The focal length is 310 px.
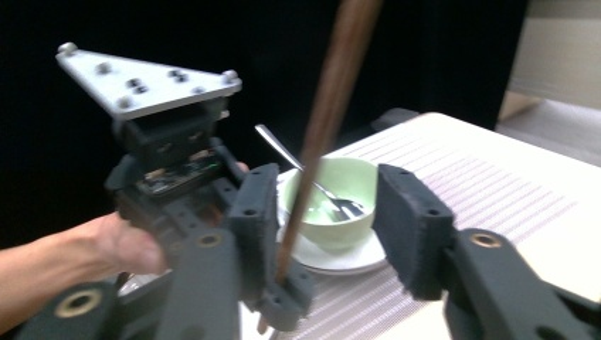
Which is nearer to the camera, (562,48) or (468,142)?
(468,142)

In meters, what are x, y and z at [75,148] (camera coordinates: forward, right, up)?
(1.092, -0.800, 0.074)

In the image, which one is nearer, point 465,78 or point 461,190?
point 461,190

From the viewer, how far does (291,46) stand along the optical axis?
4.384ft

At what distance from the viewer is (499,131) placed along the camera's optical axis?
1.676 m

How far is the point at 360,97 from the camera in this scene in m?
1.669

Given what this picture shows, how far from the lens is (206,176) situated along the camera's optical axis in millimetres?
188

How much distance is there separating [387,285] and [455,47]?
1324 mm

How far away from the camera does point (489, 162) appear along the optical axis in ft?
1.462

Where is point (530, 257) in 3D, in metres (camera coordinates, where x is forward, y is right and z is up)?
(0.306, 0.232, -0.089)

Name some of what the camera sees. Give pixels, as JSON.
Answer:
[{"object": "chopstick", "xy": [329, 106]}]

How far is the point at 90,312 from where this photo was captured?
54 mm

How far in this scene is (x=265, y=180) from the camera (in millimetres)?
100

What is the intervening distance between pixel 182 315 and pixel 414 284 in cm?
5.6

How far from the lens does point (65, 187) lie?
1.130 meters

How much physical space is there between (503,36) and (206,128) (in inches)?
52.06

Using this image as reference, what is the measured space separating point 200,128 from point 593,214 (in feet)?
1.368

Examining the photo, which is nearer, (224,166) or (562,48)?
(224,166)
